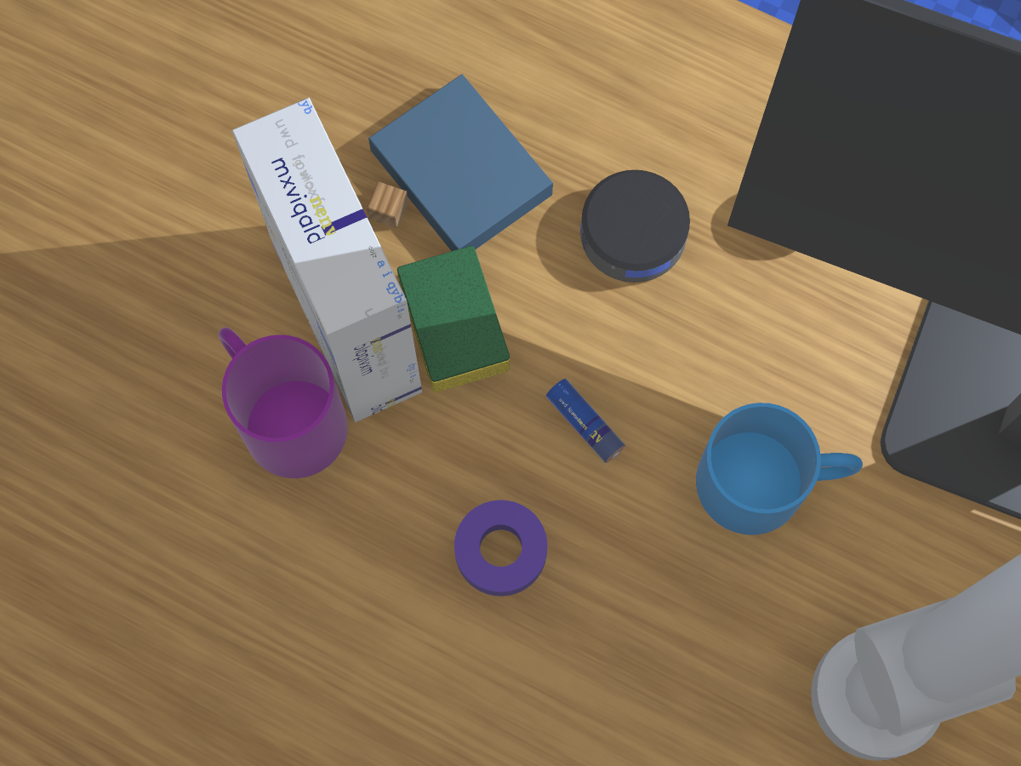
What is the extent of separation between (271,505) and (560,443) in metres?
0.226

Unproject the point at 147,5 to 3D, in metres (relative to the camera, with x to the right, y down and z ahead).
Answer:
(-0.303, -0.315, 1.430)

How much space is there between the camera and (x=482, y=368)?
1310 mm

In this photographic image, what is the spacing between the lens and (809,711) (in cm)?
126.3

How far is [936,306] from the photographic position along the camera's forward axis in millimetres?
1344

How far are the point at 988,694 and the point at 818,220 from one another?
0.328 metres

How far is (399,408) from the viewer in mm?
1330

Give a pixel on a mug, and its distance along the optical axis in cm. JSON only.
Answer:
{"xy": [763, 468], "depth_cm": 131.2}

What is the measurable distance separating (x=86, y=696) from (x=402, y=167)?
0.473 metres

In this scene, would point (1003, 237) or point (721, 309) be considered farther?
point (721, 309)

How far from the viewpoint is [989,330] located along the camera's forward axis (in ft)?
4.390

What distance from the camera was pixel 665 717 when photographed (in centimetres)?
126.2

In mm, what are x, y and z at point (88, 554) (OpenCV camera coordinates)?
(-319, 130, 1297)

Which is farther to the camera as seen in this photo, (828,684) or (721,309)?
(721,309)

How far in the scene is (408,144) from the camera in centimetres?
136.6

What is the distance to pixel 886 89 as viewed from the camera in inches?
37.86

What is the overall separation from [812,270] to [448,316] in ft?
0.966

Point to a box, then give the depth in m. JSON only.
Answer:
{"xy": [332, 258], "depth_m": 1.134}
